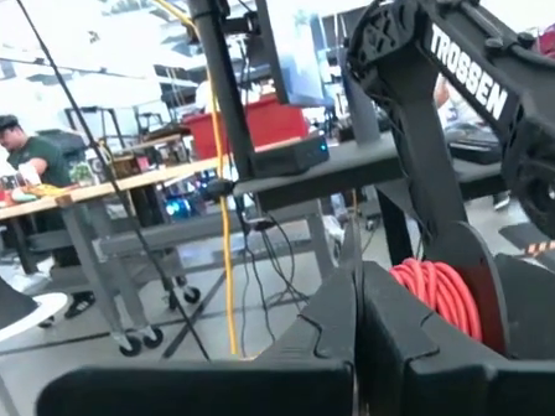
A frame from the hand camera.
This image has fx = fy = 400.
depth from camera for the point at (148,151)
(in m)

2.134

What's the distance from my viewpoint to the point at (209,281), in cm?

298.1

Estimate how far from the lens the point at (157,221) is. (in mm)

2374

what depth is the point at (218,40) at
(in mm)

781

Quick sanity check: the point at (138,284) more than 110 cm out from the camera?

Yes.

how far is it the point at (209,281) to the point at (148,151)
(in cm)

119.9

